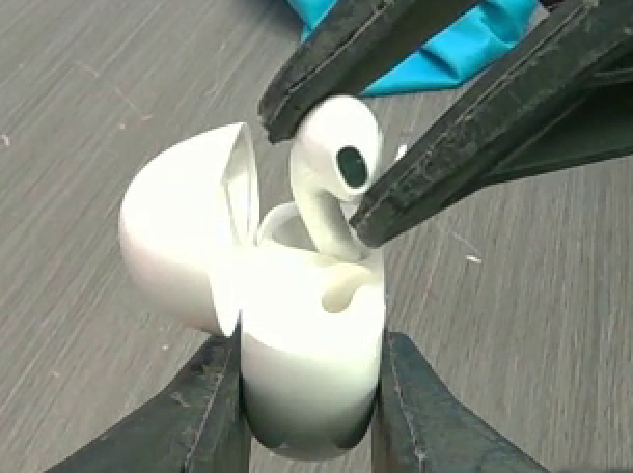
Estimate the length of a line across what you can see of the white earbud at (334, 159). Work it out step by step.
Physical size ≈ 2.4 cm
Endpoints: (321, 252), (344, 96)
Size in the image = sqrt((344 - 321)^2 + (252 - 96)^2) = 158 px
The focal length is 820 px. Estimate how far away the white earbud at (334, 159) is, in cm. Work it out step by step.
Distance = focal length * physical size / size in the image = 820 * 2.4 / 158 = 12.5 cm
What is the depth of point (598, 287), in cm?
41.0
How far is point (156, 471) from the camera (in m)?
0.082
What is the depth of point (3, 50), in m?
0.588
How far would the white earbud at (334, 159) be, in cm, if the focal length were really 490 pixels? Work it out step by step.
Distance = focal length * physical size / size in the image = 490 * 2.4 / 158 = 7.4 cm
